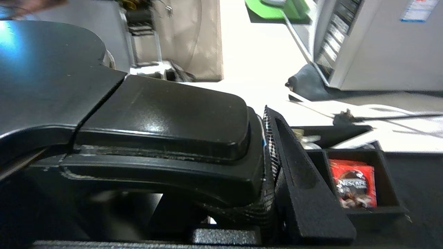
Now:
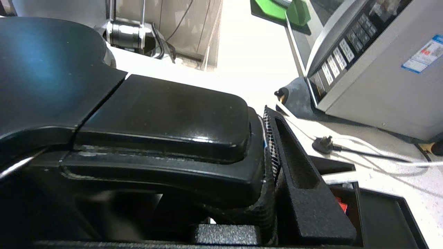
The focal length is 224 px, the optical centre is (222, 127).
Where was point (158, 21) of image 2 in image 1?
[175, 57]
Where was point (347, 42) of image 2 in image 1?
[339, 15]
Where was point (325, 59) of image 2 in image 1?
[324, 39]
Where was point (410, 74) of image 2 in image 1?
[413, 25]
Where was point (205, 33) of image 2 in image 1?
[218, 54]
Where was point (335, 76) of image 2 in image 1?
[338, 51]
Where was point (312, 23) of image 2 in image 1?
[311, 13]
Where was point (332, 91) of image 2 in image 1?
[338, 66]
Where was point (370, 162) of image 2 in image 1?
[401, 125]
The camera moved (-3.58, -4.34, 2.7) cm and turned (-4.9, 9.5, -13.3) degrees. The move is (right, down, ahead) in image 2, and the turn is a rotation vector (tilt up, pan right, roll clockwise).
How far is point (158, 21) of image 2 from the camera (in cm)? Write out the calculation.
In image 1: (175, 57)
Lens distortion: small
Without the rotation = (175, 57) rotated by (4.9, -9.5, 13.3) degrees = (154, 17)
Parallax in x = 154 - 158 = -4 px, too small to triangulate
Depth ≈ 152.9 cm
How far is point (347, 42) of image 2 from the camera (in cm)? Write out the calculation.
In image 1: (339, 15)
Lens distortion: small
Without the rotation = (339, 15) rotated by (4.9, -9.5, 13.3) degrees = (322, 25)
Parallax in x = 322 - 347 = -25 px
Pixels from centre = 322 - 222 = 100 px
Depth = (focal length × move right - pixels from centre × move ahead) / parallax = (224 × (-3.58) - 100 × 2.7) / (-25) = (-801.92 - 270) / (-25) = -1071.92 / (-25) = 42.9 cm
